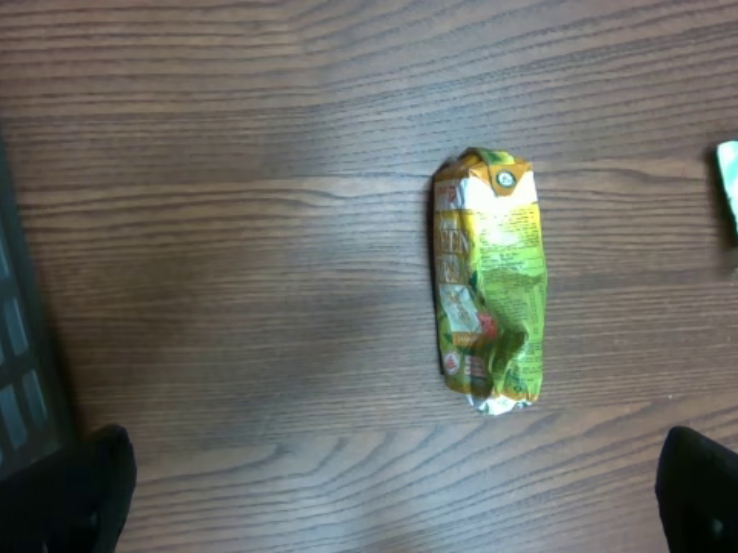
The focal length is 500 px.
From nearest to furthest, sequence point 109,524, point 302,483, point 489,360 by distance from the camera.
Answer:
point 109,524 < point 489,360 < point 302,483

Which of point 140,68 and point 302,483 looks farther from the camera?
point 302,483

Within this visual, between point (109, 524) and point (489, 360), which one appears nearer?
point (109, 524)

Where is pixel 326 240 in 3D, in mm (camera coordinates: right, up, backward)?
(-25, 21, -298)

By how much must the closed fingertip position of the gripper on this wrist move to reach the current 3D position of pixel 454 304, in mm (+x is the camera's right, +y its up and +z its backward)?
(46, 18, -190)

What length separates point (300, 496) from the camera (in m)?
0.316

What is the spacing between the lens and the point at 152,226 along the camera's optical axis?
288mm

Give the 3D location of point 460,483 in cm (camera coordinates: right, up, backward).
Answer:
(6.0, -13.6, -32.5)

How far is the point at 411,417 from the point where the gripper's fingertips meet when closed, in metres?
0.229

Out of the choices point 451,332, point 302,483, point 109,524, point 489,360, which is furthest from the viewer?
point 302,483

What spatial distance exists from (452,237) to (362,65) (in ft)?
0.372

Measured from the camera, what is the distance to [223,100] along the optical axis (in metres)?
0.283

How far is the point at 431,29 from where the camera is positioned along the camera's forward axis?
0.945ft

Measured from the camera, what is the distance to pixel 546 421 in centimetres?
32.5

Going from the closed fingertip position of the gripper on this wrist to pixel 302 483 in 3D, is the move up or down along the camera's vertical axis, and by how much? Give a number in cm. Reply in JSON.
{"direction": "down", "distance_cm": 9.6}

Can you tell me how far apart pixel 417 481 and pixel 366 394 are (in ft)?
0.227

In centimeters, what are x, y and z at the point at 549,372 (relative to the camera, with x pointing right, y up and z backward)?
(11.8, -6.3, -32.1)

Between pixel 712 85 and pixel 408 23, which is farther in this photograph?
pixel 712 85

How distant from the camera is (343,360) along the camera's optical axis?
30.8cm

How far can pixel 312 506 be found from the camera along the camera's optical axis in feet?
1.043

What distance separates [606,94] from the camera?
0.991 ft

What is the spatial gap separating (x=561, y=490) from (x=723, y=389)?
13.4cm

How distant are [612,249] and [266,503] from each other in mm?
273

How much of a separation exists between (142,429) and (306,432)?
98 millimetres

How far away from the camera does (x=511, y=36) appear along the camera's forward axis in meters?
0.293

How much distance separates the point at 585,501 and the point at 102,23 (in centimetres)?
41.8

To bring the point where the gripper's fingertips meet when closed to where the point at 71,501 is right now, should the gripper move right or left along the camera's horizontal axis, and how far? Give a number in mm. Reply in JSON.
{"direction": "left", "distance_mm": 50}
